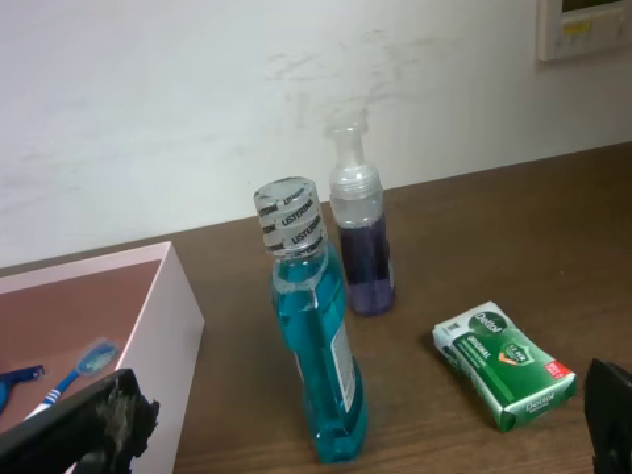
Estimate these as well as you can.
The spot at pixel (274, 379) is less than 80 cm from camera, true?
Yep.

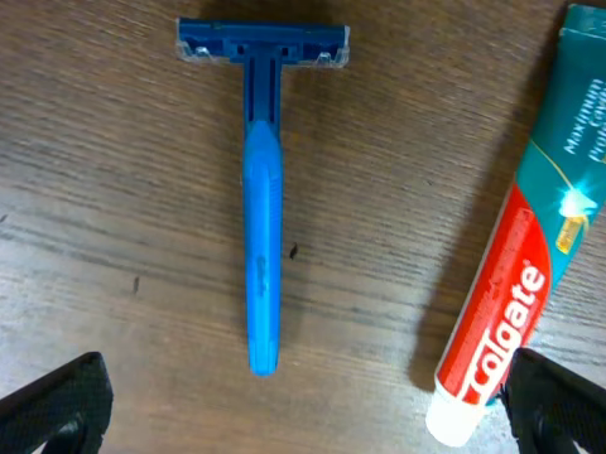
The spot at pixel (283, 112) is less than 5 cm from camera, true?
Nope.

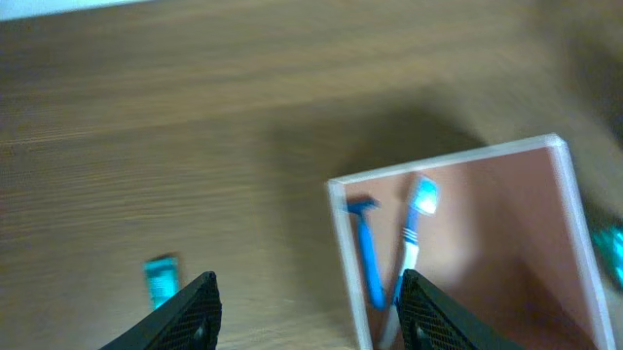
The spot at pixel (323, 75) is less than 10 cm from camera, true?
Nope.

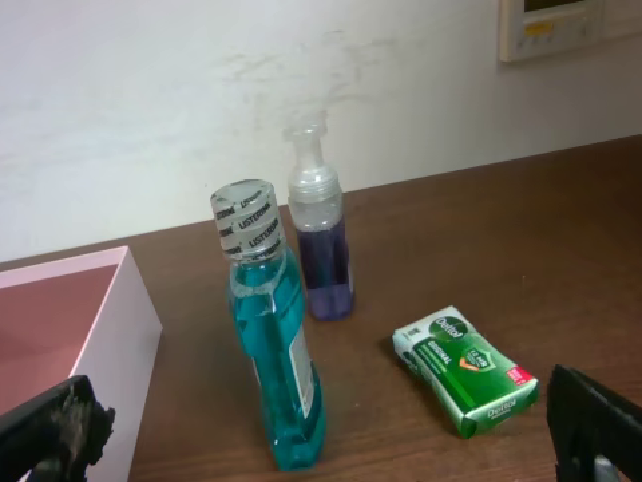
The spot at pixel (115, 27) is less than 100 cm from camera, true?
Yep.

